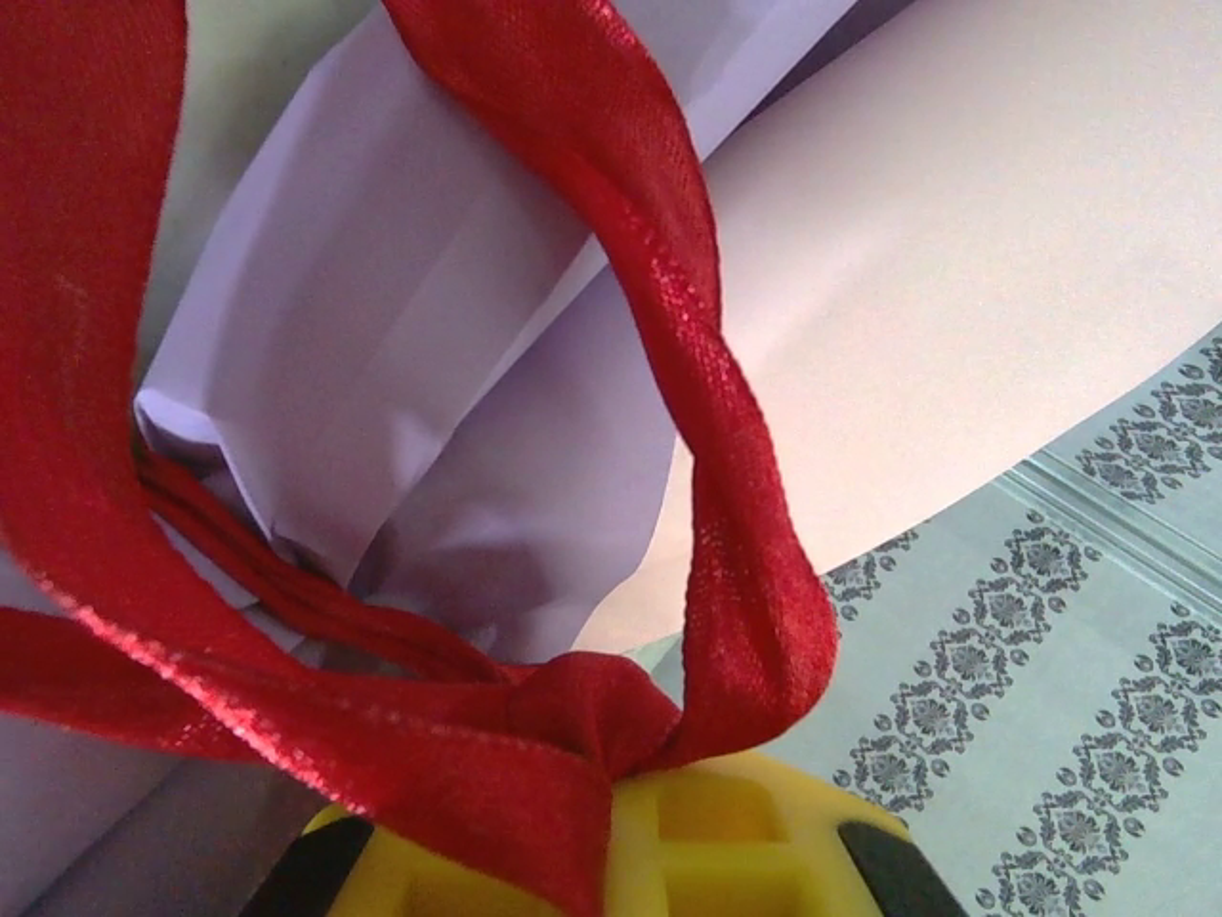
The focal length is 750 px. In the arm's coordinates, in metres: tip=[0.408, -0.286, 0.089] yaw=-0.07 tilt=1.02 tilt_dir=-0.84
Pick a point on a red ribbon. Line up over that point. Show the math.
Red ribbon: pixel (573, 736)
Where the gripper would land: (434, 587)
Offset right in the picture ≈ -0.004 m
Offset up in the picture ≈ 0.022 m (as if seen from straight overhead; perspective puts the point's pixel below the landing spot)
Picture right, in the arm's axes = (cos(yaw), sin(yaw)) = (cos(-0.07), sin(-0.07)) = (0.998, -0.070)
Picture up, in the arm's axes = (-sin(yaw), cos(yaw)) = (0.070, 0.998)
Move = offset right * picture right + offset up * picture up = -0.004 * (0.998, -0.070) + 0.022 * (0.070, 0.998) = (-0.002, 0.022) m
Goal = tip + move = (0.408, -0.286) + (-0.002, 0.022) = (0.406, -0.264) m
Length of the move = sqrt((-0.002)^2 + 0.022^2) = 0.022 m
Lined up before moving (within 0.02 m)? 0.022 >= 0.02, so no
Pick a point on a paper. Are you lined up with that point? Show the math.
Paper: pixel (440, 342)
Where the gripper would land: (434, 587)
Offset right in the picture ≈ 0.018 m
Offset up in the picture ≈ 0.027 m
Picture right, in the arm's axes = (cos(yaw), sin(yaw)) = (cos(-0.07), sin(-0.07)) = (0.998, -0.070)
Picture up, in the arm's axes = (-sin(yaw), cos(yaw)) = (0.070, 0.998)
Move = offset right * picture right + offset up * picture up = 0.018 * (0.998, -0.070) + 0.027 * (0.070, 0.998) = (0.020, 0.026) m
Goal = tip + move = (0.408, -0.286) + (0.020, 0.026) = (0.428, -0.260) m
Length of the move = sqrt(0.020^2 + 0.026^2) = 0.033 m
Lined up (within 0.02 m)? 0.033 >= 0.02, so no
